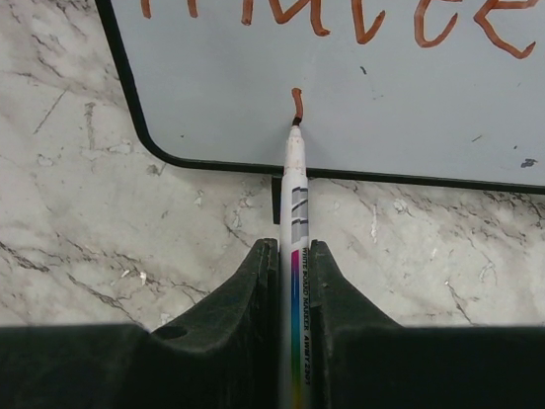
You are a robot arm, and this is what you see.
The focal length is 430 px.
* **the spot at x=374, y=375 distance from viewpoint:** 0.03 meters
* **depth to the spot at x=26, y=119:** 0.24 meters
* **estimated depth of the spot at x=26, y=220:** 0.24 meters
* **distant one of the spot at x=204, y=261, the spot at x=181, y=59:** The spot at x=204, y=261
* **real distance the spot at x=396, y=269 to the spot at x=448, y=292:** 0.03 meters
* **the spot at x=396, y=269 distance from lens:** 0.23 meters
